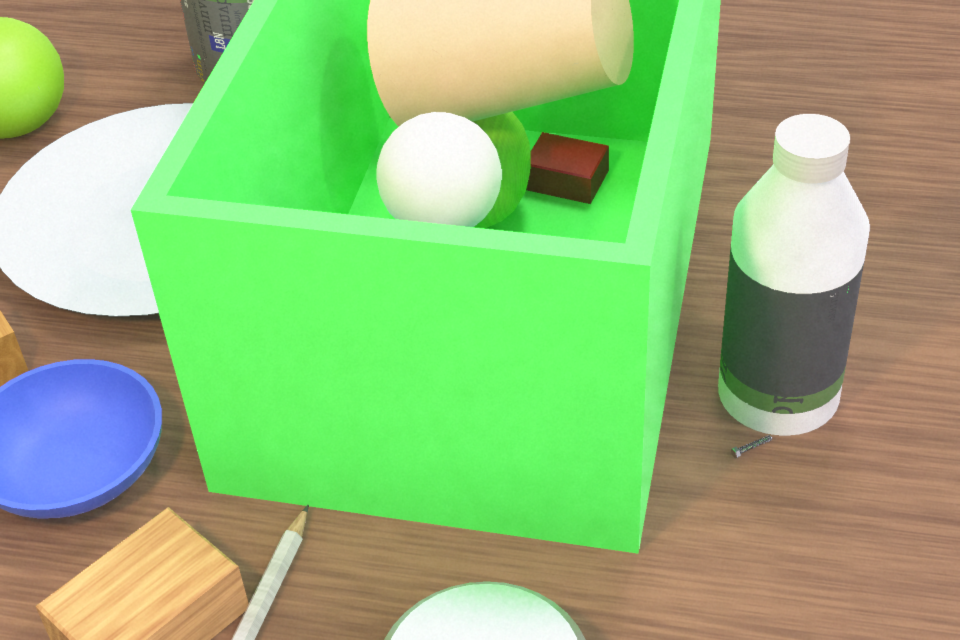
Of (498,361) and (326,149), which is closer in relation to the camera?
(498,361)

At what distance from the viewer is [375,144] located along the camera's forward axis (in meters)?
0.859

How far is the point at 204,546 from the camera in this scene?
622 millimetres

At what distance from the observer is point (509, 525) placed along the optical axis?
0.655 meters

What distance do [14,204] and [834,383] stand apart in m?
0.455

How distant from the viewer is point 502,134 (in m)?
0.761

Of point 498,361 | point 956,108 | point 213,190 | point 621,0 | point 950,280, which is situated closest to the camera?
point 498,361

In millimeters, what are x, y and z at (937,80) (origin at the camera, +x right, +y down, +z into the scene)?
(274, -144, 887)

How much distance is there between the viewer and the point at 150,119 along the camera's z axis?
0.874 m

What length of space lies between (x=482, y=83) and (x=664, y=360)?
0.155 metres

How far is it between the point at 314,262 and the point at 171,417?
191 mm

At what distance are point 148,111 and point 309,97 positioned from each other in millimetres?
185

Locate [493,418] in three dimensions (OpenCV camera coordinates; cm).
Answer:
(0.6, 4.0, 60.7)

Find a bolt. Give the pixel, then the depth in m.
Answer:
[749, 446], 0.685 m

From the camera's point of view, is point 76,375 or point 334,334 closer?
point 334,334

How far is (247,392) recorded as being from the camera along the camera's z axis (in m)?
0.629

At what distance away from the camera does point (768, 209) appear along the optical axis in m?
0.621

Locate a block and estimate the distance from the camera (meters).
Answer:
(567, 167), 0.809 meters

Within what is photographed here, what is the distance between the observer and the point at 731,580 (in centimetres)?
63.6
